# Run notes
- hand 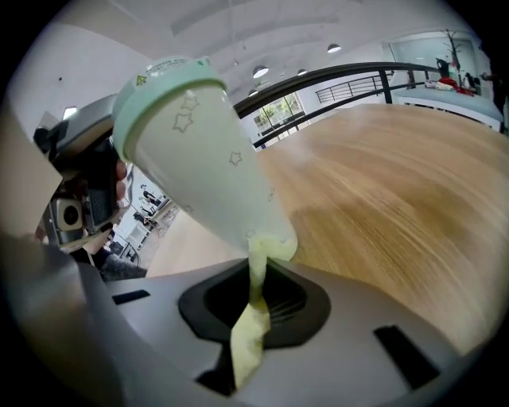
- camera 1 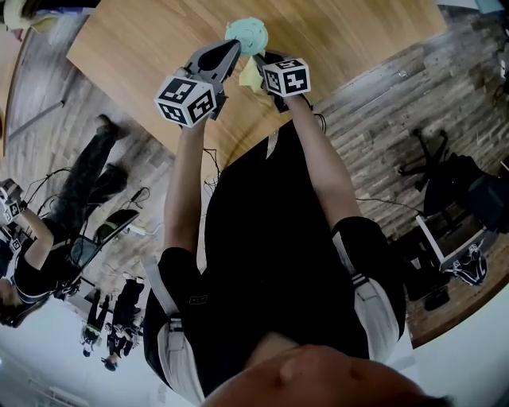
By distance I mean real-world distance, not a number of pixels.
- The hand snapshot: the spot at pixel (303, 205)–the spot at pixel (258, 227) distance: 96 millimetres
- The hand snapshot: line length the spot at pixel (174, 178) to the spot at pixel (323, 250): 151 millimetres
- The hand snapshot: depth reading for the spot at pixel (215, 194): 76 millimetres
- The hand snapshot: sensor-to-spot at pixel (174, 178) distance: 66 millimetres
